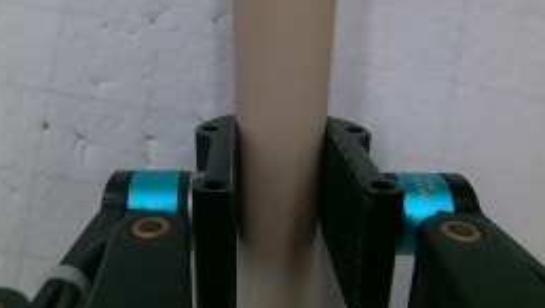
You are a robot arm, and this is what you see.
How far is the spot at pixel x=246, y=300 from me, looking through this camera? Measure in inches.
3.5 inches

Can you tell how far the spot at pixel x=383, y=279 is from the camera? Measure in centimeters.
7.3 centimeters

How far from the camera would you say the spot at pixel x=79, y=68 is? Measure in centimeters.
10.5 centimeters

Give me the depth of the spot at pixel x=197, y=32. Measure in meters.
0.107 meters

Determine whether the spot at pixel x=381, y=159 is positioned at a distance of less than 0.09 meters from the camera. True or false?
false

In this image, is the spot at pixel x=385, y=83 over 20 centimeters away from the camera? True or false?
false

